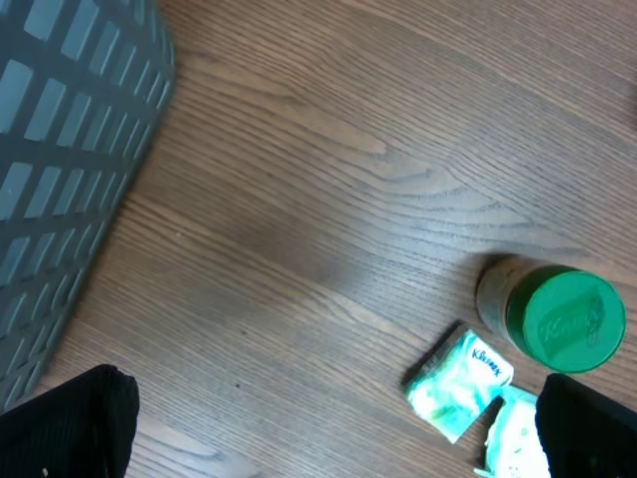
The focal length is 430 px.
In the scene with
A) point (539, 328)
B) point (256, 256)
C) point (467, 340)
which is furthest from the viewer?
point (256, 256)

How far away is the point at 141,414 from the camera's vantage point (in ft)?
1.164

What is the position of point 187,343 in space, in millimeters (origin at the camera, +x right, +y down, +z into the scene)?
(-105, 84, 350)

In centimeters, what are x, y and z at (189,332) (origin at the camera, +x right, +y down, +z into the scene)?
(-10.4, 7.5, 34.9)

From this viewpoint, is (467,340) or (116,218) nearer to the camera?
(467,340)

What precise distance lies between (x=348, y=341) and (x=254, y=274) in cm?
9.3

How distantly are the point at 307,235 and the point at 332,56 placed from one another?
140 millimetres

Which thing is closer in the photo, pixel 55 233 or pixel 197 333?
pixel 55 233

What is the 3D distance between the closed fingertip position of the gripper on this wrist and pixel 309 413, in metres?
0.280

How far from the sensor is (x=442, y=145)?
0.336 m

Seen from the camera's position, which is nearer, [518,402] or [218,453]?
[518,402]

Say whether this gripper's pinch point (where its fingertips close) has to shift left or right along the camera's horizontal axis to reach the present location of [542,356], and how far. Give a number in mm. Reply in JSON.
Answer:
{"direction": "right", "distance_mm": 136}

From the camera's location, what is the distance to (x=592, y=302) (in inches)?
10.15

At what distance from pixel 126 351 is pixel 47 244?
0.147m

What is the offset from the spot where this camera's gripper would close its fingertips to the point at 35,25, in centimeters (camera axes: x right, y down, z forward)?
(-10.0, -10.8, 5.6)

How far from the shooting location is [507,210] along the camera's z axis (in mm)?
339

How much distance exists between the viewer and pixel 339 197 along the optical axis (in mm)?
340

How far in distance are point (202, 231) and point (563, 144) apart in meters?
0.295

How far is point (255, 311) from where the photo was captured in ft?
1.139

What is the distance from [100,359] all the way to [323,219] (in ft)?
0.698

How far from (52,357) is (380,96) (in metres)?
0.335

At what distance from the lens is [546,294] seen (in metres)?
0.258

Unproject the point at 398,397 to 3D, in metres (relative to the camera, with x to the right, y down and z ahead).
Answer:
(0.066, 0.130, 0.350)

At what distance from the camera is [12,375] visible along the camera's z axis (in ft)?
0.889

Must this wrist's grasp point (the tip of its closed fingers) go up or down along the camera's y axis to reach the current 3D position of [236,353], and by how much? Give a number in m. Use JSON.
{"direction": "down", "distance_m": 0.059}

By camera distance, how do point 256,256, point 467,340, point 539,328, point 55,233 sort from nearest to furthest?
point 55,233, point 539,328, point 467,340, point 256,256

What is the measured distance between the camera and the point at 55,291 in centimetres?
27.5
